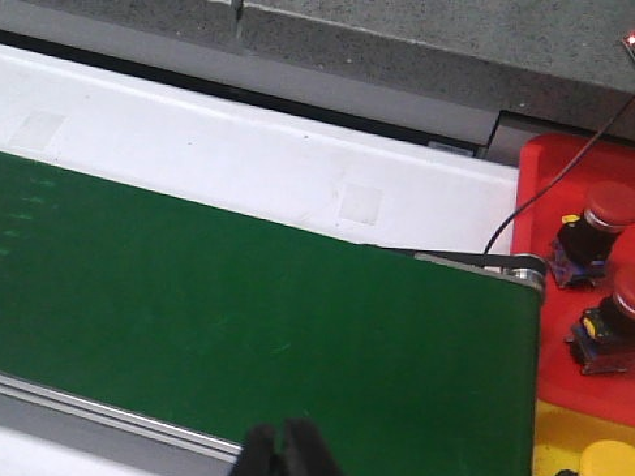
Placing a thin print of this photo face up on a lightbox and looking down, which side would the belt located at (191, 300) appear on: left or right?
Left.
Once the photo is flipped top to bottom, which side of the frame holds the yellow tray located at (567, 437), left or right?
Right.
